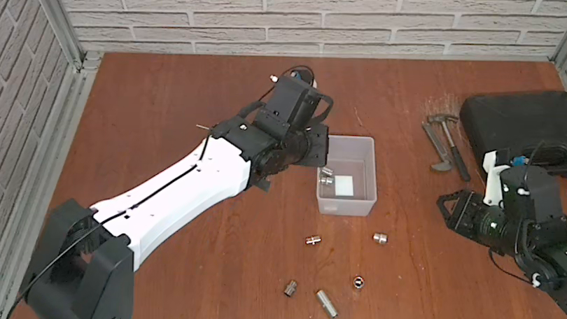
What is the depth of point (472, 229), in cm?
73.5
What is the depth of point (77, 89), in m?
1.193
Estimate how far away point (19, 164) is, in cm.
103.0
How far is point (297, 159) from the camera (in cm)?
72.7
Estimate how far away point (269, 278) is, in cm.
89.8
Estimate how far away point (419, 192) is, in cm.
100.3
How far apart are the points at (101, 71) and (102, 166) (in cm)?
28.4
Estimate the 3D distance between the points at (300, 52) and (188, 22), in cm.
28.1
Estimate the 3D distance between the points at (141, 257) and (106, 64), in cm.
84.1
